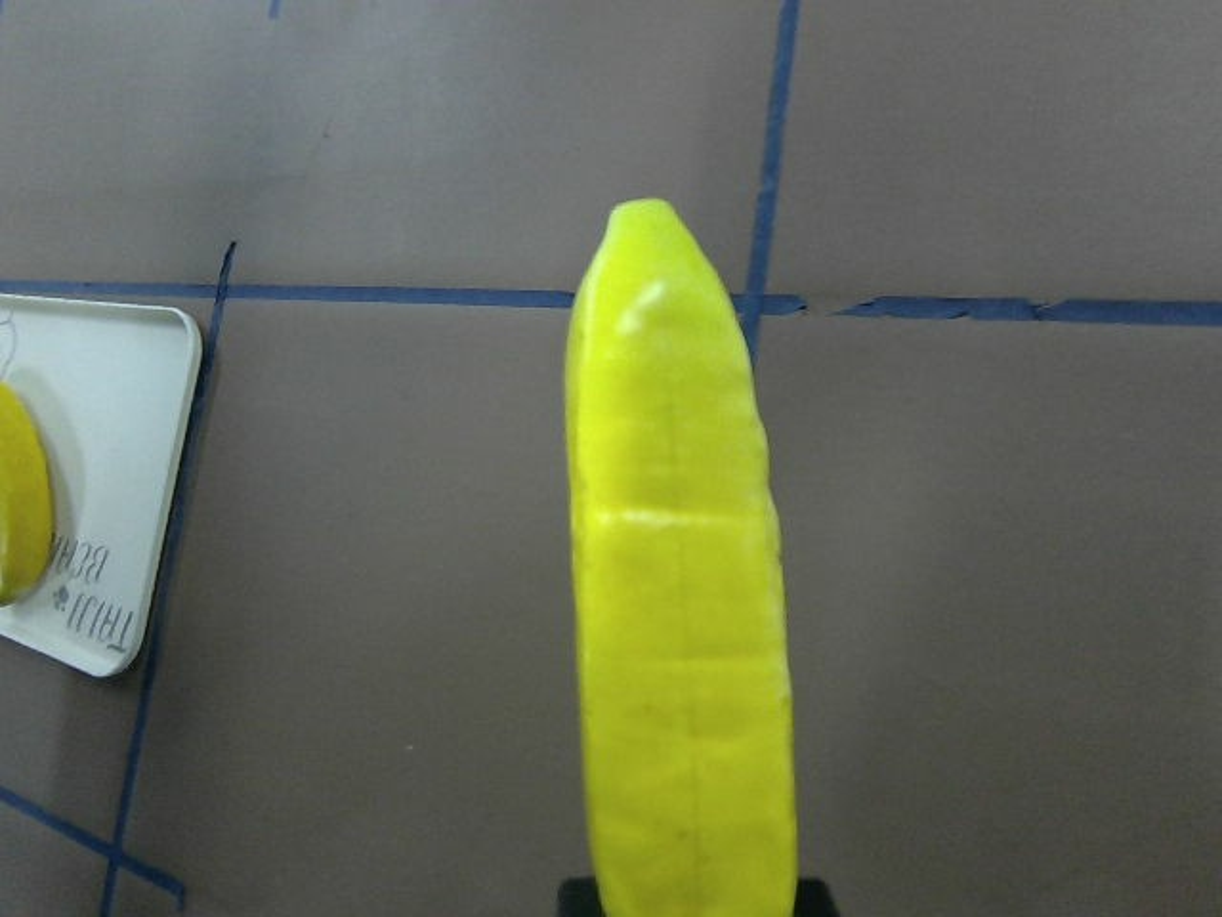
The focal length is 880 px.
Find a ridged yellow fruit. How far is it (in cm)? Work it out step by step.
Position in the image: (676, 539)
Endpoints: (573, 566), (777, 555)
Apparent size = √((777 − 573)² + (566 − 555)²) = 204 px
Physical size ≈ 2.9 cm
Depth = focal length × physical size / apparent size = 880 × 2.9 / 204 = 12.5 cm
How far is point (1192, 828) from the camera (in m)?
0.329
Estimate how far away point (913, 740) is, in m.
0.378
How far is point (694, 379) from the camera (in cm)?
12.3
